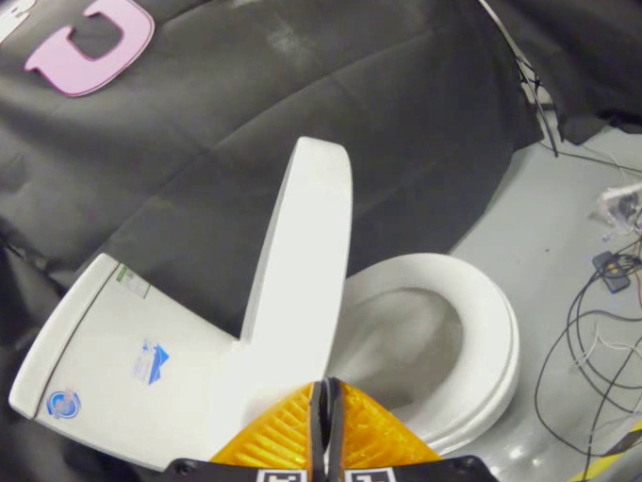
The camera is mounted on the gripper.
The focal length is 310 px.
Q: Can you tell if the raised toilet lid near 304,263 is closer to the camera than the tank near 126,358?
A) Yes B) No
A: A) Yes
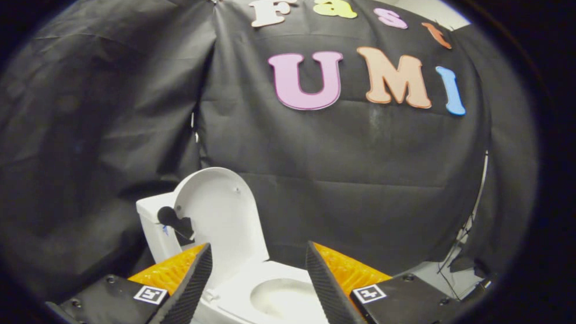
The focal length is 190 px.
Q: Can you tell if the white toilet near 271,306 is closer to the camera than the spot at pixel 323,148?
A) No B) Yes
A: B) Yes
